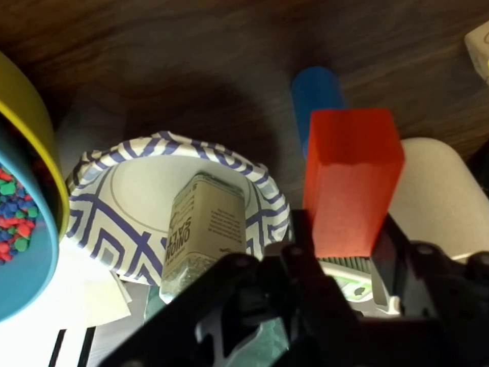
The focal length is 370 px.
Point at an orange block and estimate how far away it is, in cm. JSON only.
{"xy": [356, 158], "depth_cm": 12.8}
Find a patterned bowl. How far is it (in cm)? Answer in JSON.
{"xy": [127, 179], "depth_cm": 26.4}
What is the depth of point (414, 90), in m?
0.229
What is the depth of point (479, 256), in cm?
12.2
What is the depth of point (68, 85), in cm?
21.5
